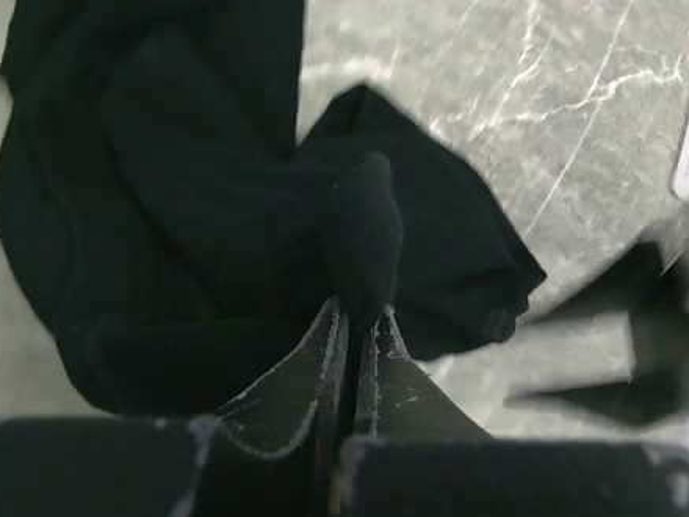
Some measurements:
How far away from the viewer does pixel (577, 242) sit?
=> 23.2 in
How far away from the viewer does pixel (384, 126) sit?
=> 16.0 in
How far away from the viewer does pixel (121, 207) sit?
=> 12.7 in
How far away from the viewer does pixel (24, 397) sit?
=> 12.7 in
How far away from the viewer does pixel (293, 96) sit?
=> 15.2 in
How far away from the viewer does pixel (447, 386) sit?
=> 19.9 in
